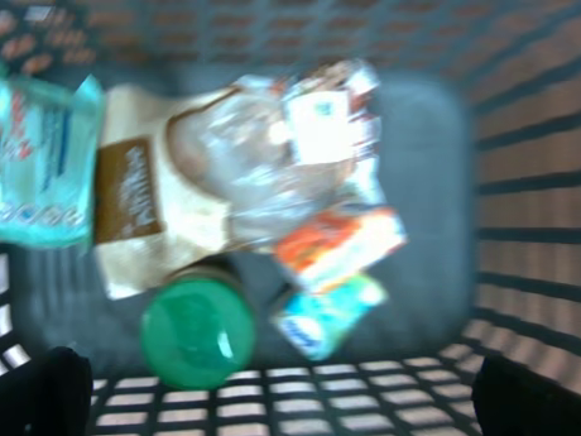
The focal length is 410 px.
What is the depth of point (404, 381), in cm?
28.8
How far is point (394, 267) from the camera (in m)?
0.338
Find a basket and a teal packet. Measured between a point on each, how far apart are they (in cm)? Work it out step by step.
Basket: at (528, 108), depth: about 27.5 cm
Teal packet: at (32, 214), depth: about 25.4 cm
Offset in the image plane: about 33.1 cm
Depth offset = 27.5 - 25.4 = 2.1 cm
Distance = sqrt(offset in the image plane^2 + depth offset^2) = sqrt(33.1^2 + 2.1^2) = 33.2 cm
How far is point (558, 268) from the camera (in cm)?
25.7
